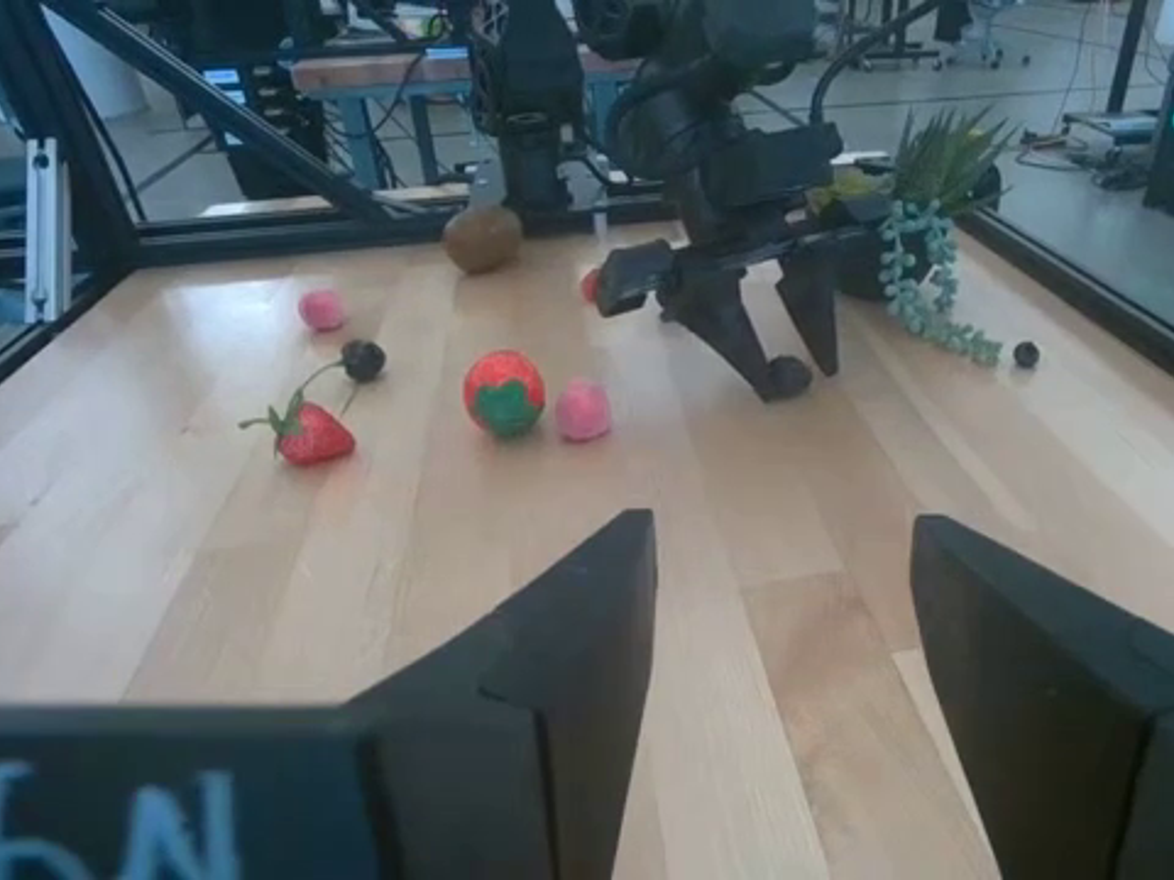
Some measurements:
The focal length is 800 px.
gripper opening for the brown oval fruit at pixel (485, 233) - 5.7 centimetres
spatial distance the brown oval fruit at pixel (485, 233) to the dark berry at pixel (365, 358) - 18.1 centimetres
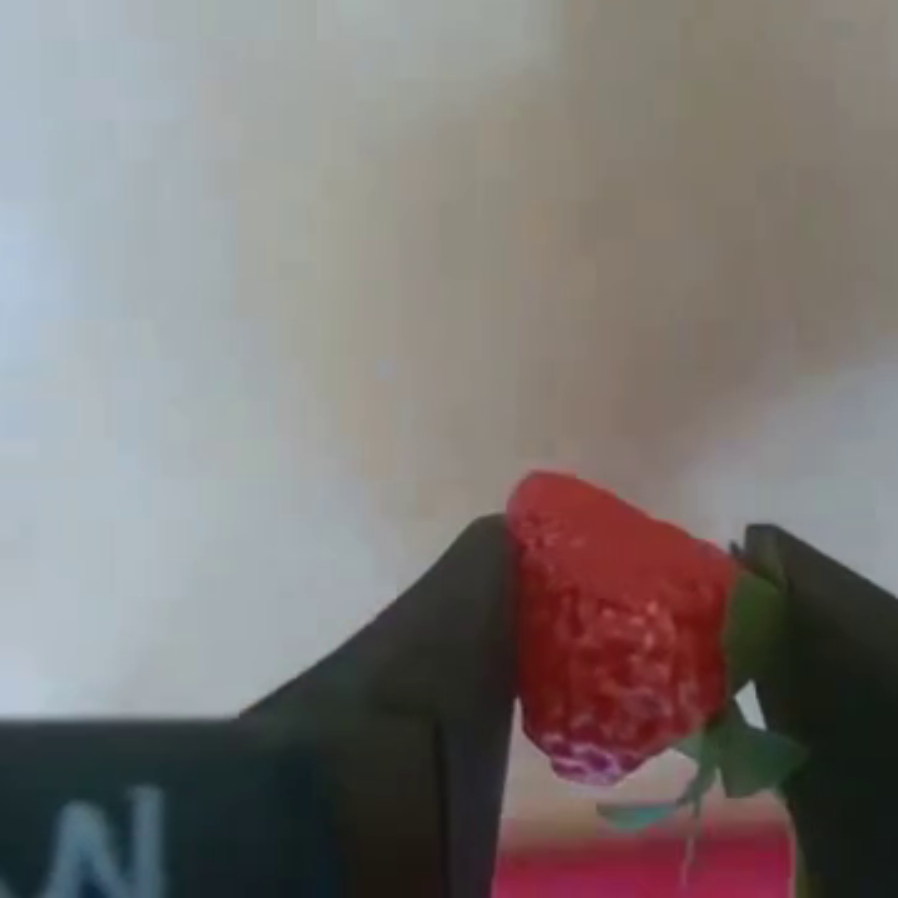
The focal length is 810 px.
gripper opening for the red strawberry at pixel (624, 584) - 2.2 centimetres
